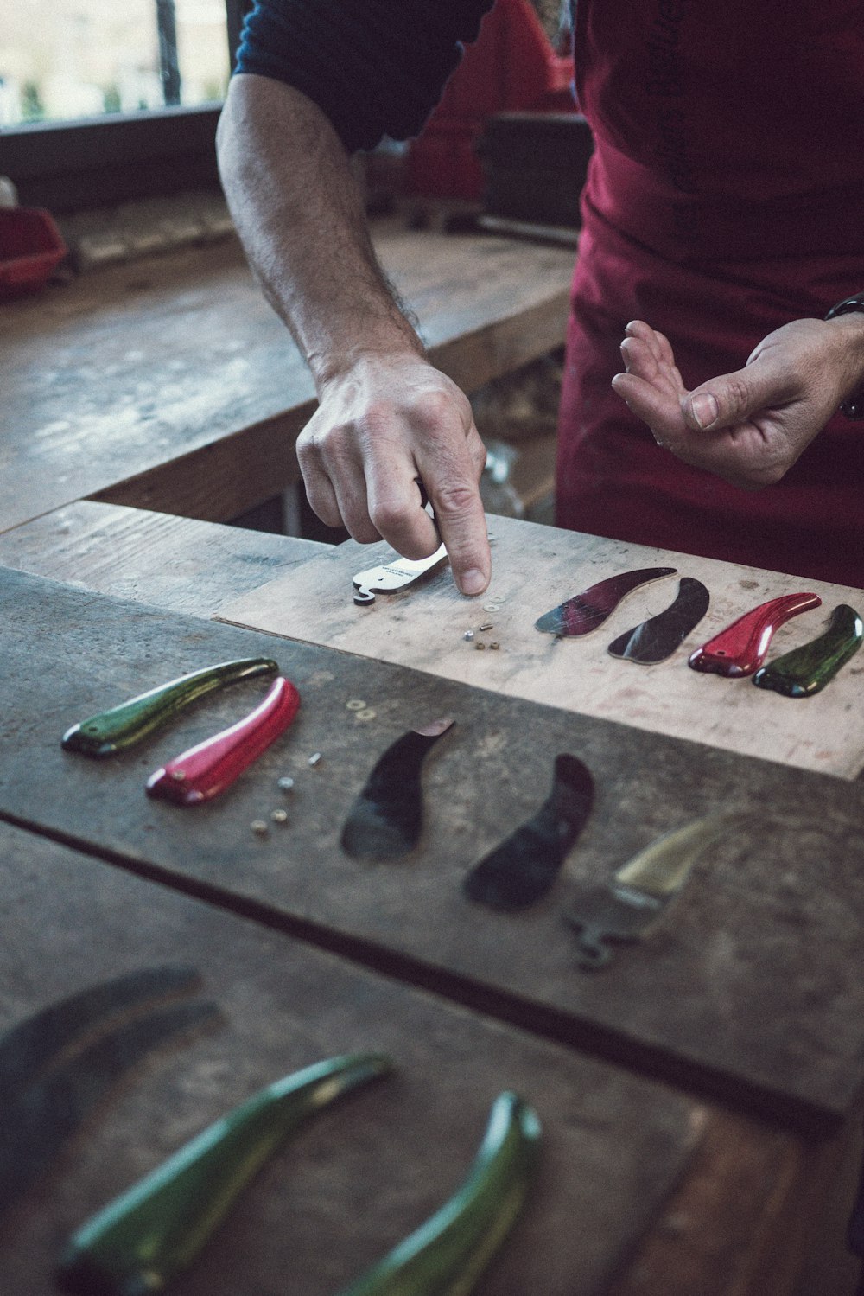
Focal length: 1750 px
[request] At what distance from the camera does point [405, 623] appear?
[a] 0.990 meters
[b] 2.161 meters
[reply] [a]
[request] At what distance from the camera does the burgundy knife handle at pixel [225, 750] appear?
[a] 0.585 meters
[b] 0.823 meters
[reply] [b]
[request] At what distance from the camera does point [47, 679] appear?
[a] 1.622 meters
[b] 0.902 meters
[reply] [b]
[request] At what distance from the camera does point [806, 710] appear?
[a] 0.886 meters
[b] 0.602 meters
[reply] [a]
